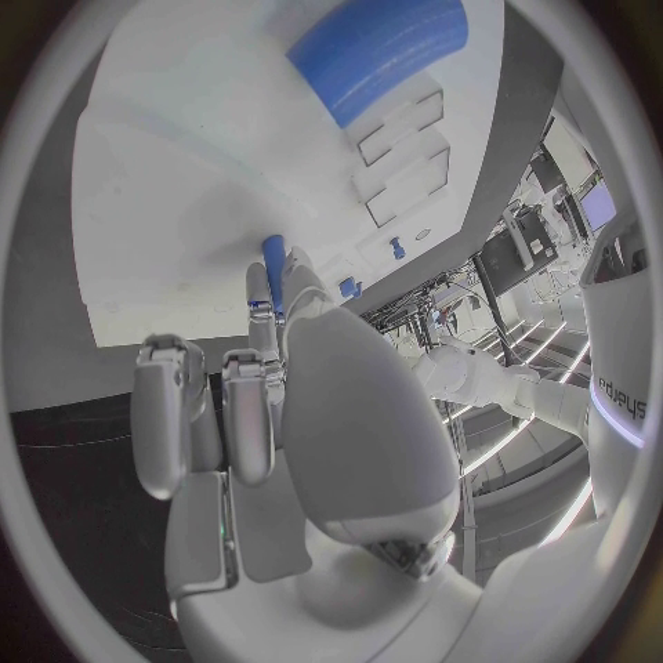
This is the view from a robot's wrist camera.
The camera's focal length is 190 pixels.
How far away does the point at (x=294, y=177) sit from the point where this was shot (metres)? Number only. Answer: 0.099
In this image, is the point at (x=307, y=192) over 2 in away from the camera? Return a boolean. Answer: True
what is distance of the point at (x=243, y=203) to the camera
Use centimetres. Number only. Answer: 9.9
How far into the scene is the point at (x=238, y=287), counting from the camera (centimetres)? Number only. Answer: 17.5
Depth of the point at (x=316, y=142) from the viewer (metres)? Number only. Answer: 0.083
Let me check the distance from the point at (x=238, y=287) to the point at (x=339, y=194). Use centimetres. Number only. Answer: 12.0
